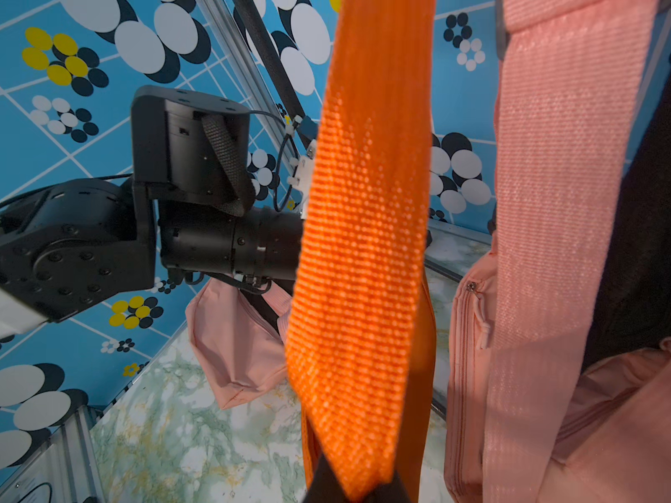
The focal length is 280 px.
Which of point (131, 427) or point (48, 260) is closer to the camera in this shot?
point (48, 260)

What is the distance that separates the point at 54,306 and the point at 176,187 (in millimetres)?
102

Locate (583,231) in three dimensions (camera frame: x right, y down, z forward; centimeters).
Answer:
(8.2, -0.6, 9.0)

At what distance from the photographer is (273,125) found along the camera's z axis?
0.755m

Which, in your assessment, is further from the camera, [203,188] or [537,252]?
[203,188]

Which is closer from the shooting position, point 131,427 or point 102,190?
point 102,190

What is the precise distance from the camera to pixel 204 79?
61.9cm

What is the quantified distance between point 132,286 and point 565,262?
0.804 feet

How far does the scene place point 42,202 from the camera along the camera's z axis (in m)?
0.190

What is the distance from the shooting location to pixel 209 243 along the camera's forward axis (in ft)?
0.720

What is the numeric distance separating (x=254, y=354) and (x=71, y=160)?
18.13 inches

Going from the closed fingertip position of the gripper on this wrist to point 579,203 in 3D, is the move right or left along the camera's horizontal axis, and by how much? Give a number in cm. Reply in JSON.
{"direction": "right", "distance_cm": 7.4}

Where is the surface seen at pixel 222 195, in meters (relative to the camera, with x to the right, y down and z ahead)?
(-0.081, -0.039, 0.206)

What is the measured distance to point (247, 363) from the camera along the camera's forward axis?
1.554 feet

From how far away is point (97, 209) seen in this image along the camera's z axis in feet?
0.612

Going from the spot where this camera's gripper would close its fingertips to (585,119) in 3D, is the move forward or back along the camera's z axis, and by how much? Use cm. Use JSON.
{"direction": "back", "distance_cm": 1.9}

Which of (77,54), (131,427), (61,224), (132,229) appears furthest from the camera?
(131,427)

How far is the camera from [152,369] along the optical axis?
23.89 inches

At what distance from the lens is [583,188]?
0.085 meters

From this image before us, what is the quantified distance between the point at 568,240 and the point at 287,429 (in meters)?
0.461

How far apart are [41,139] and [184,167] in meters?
0.502

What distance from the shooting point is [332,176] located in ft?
0.193

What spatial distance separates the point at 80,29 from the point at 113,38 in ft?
0.144

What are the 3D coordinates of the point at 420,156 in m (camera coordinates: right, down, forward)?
(0.019, -0.019, 0.060)

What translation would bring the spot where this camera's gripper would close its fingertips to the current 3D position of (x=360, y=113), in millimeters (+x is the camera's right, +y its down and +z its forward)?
(2, -76, -38)

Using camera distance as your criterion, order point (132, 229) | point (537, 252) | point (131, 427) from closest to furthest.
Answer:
point (537, 252), point (132, 229), point (131, 427)

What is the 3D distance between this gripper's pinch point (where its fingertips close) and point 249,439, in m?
0.445
